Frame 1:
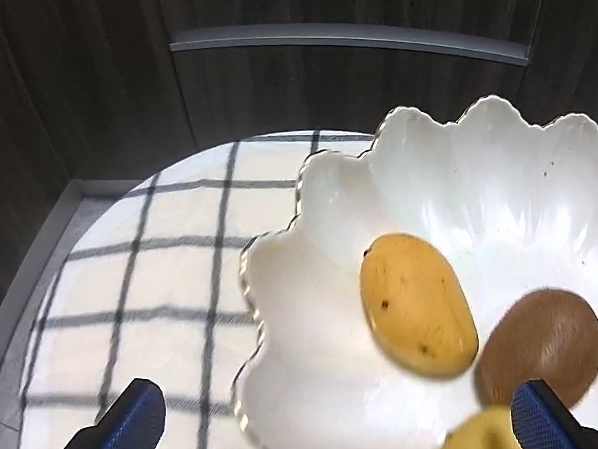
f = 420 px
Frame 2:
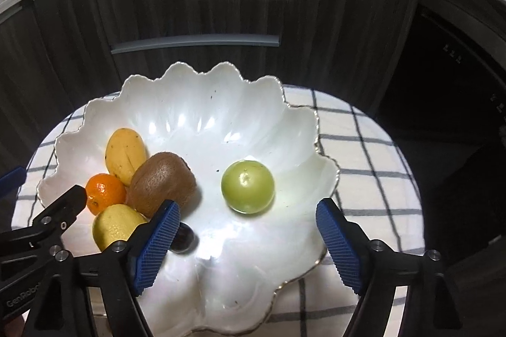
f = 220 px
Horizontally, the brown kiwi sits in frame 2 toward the left.
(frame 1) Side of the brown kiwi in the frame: right.
